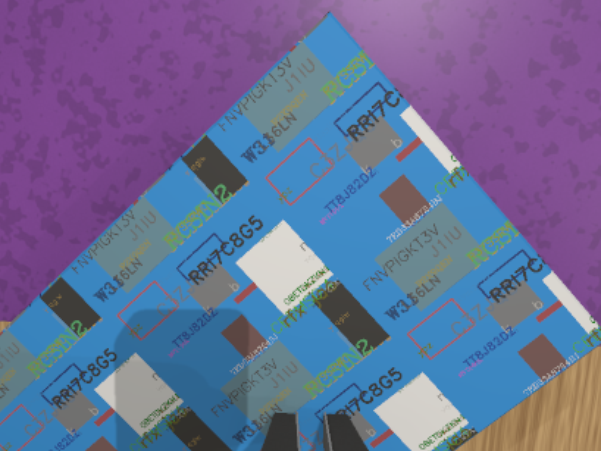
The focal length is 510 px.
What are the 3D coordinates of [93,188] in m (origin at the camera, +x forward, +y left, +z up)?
(0.159, 0.067, 0.012)

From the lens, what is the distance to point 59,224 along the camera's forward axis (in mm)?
160

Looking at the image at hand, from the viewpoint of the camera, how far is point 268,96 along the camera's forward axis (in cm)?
13.2

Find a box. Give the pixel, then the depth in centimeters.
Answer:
(250, 325), 14.1 centimeters

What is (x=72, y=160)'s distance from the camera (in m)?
0.157

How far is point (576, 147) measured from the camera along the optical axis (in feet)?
0.515

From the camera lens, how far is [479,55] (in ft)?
0.502

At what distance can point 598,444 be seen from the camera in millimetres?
170

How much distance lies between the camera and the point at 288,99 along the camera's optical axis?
13.2 centimetres

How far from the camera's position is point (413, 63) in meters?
0.153

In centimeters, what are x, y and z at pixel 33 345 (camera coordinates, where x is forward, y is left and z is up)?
(14.2, 7.9, -3.5)
